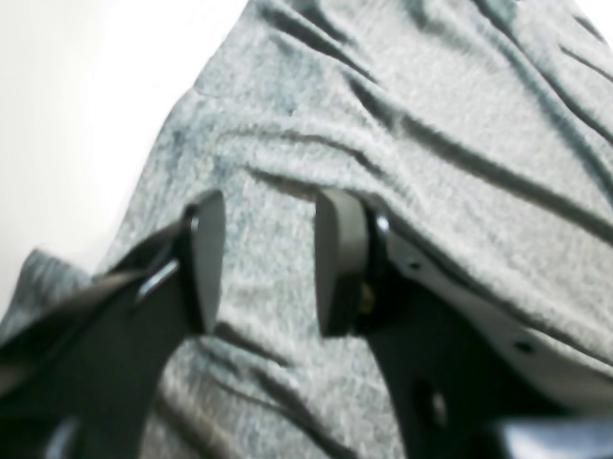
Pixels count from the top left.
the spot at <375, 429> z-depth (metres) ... 0.193
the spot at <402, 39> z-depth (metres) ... 0.288
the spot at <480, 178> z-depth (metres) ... 0.270
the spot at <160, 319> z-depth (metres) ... 0.079
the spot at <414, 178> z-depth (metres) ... 0.253
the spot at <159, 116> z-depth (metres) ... 0.213
